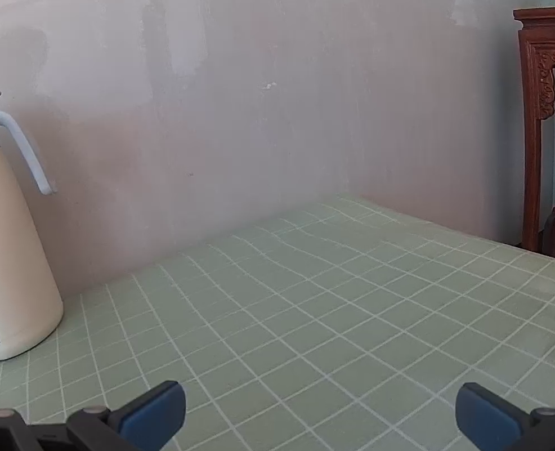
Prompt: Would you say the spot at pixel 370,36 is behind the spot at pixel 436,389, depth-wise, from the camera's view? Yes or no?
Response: Yes

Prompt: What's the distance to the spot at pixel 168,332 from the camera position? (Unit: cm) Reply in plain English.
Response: I'd estimate 37.0 cm.

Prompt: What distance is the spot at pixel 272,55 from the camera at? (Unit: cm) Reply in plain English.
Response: 59.0 cm.

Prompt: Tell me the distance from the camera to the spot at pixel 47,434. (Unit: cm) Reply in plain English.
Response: 7.4 cm from the camera.

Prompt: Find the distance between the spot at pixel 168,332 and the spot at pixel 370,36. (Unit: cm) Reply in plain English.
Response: roughly 57.5 cm

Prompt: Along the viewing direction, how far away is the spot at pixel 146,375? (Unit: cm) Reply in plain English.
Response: Roughly 31.1 cm from the viewpoint.

